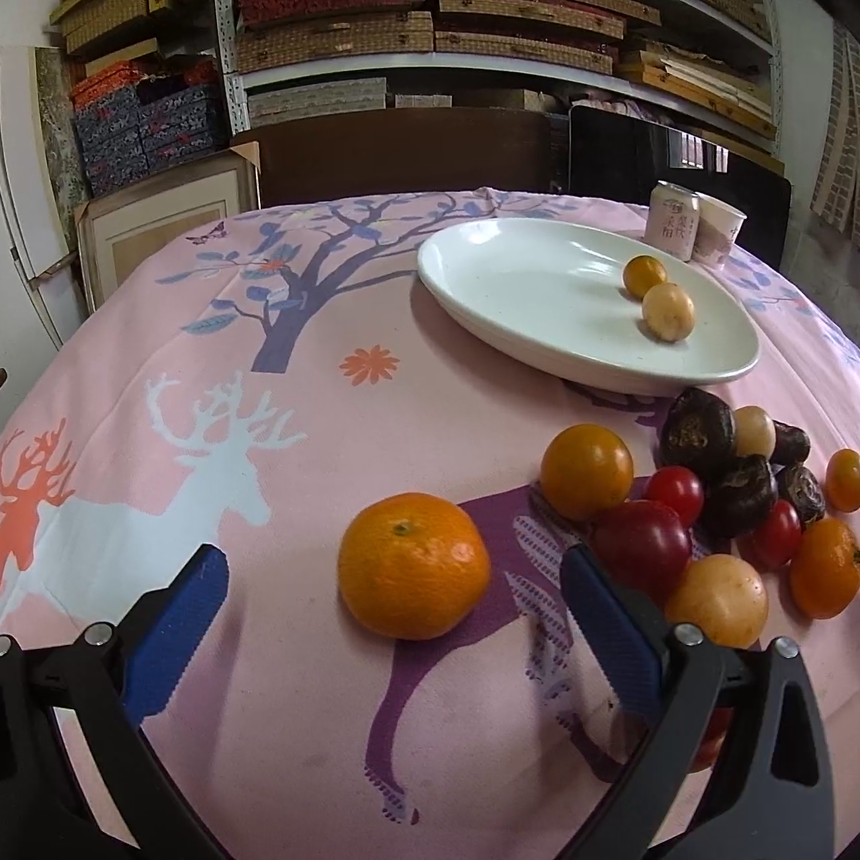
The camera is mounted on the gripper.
Query: 64 mm of clearance, enough for the orange fruit at x=411, y=565? Return a boolean.
Result: True
Query: Now find how far the white plate at x=536, y=288 is from the orange fruit at x=411, y=565. No need to be exact.
Result: 249 mm
Query: I want to know how far the orange fruit at x=411, y=565 is from the camera. No need to be exact.
Result: 109 mm
